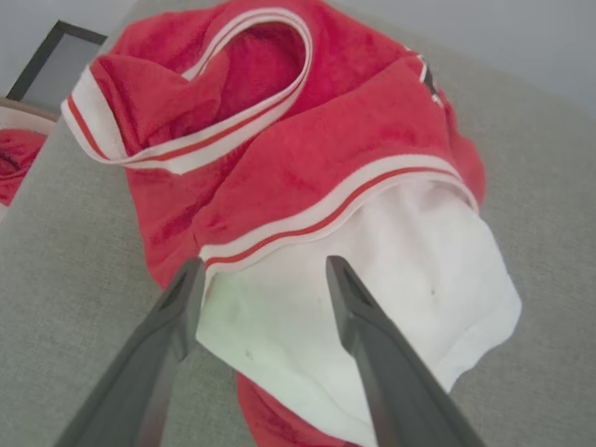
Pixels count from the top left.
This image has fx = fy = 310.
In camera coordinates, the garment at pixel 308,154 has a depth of 13 cm.
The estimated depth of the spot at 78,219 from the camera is 17 cm.
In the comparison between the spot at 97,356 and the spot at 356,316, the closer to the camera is the spot at 356,316.
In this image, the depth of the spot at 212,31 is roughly 15 cm.
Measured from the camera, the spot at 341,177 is 11 cm away.
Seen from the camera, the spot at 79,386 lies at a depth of 15 cm.
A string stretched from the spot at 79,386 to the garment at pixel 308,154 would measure 17 cm.
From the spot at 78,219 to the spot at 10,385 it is 10 cm.
